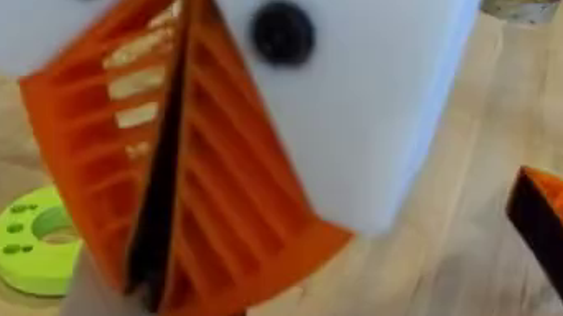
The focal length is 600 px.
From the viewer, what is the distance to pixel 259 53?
0.108 meters

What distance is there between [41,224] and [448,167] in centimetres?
31.9

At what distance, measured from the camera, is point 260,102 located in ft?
0.394

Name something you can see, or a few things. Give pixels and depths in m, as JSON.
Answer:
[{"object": "disc", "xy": [38, 242], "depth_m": 0.357}]

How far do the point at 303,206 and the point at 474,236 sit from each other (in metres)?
0.339

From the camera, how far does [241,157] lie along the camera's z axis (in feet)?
0.424

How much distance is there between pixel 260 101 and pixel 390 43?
0.104 ft

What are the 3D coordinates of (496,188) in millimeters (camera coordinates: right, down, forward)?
(168, 24, 486)

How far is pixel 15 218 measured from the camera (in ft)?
1.226

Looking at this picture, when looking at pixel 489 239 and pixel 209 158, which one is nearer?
pixel 209 158

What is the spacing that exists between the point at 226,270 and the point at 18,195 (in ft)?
1.080

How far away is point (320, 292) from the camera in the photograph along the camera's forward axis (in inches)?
14.87

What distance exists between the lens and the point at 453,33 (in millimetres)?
95

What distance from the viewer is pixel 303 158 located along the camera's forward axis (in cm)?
11.3

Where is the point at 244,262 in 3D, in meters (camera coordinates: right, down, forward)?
(-0.009, 0.024, 0.139)

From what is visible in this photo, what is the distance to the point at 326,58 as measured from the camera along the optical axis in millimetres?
103

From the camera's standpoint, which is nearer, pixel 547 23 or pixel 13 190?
pixel 13 190

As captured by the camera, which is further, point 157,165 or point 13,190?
point 13,190
